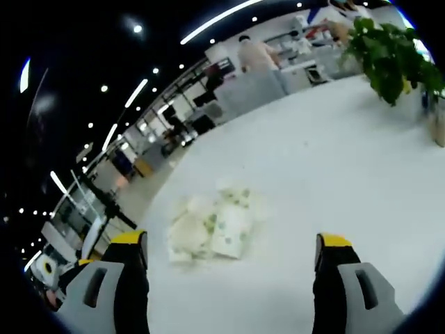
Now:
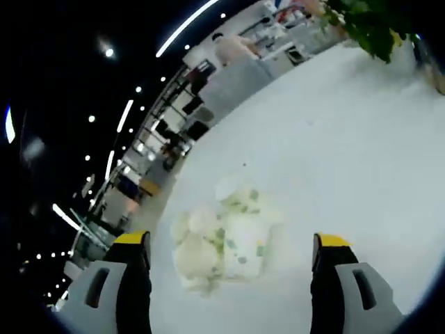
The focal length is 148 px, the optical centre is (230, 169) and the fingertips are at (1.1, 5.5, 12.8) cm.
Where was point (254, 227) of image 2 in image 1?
[242, 217]
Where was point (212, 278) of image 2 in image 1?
[197, 255]
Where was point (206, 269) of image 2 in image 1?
[196, 244]
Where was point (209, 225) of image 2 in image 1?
[204, 209]
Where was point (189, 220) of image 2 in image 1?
[188, 203]
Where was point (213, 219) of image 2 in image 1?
[209, 205]
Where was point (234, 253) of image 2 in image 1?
[222, 234]
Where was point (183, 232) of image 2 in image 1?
[180, 211]
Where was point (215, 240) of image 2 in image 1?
[207, 223]
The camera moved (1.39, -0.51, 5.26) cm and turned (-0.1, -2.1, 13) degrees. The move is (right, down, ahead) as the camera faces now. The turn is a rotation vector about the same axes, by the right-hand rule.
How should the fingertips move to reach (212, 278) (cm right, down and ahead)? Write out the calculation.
Match in image 1: (197, 255)
Lens distortion: too large to triangulate
Depth ≈ 21.5 cm
Right of the camera ≈ -3.3 cm
Down from the camera ≈ 20.0 cm
Offset = (right, down, depth) − fingertips = (-3.3, 20.0, 21.5) − (1.1, 5.5, 12.8) = (-4.4, 14.5, 8.7) cm
Would the fingertips close on that exact spot? no
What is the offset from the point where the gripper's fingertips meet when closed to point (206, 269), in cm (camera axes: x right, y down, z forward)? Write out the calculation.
Match in image 1: (196, 244)
Lens distortion: too large to triangulate
Depth ≈ 17.7 cm
Right of the camera ≈ -3.4 cm
Down from the camera ≈ 14.5 cm
Offset = (right, down, depth) − fingertips = (-3.4, 14.5, 17.7) − (1.1, 5.5, 12.8) = (-4.5, 9.0, 4.9) cm
Would the fingertips close on that exact spot? no
